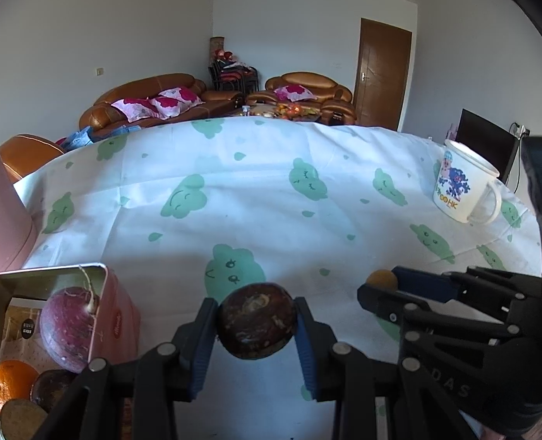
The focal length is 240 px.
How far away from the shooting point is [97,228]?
0.200 meters

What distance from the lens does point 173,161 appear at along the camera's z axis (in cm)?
26.2

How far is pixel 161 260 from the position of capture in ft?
0.580

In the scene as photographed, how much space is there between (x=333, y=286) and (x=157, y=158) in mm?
241

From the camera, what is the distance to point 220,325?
96 mm

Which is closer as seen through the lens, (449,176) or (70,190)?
(70,190)

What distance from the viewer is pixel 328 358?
0.233ft

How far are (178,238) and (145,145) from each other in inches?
5.84

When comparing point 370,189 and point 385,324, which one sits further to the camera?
point 370,189

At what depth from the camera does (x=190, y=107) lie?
8.011ft

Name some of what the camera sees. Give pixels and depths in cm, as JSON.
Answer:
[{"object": "dark brown round fruit", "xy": [257, 321], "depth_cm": 9.3}, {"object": "big purple-red round root", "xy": [67, 328], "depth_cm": 7.3}]

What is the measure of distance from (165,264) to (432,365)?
0.612ft

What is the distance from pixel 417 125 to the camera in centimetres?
299.0

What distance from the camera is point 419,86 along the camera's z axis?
275.8 centimetres

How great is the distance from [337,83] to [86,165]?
3882 millimetres

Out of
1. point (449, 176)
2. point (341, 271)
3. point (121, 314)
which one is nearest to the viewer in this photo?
point (121, 314)

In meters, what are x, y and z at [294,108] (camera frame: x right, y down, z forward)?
(0.213, -0.988, 1.918)

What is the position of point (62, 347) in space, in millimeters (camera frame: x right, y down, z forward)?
(-100, 58, 67)
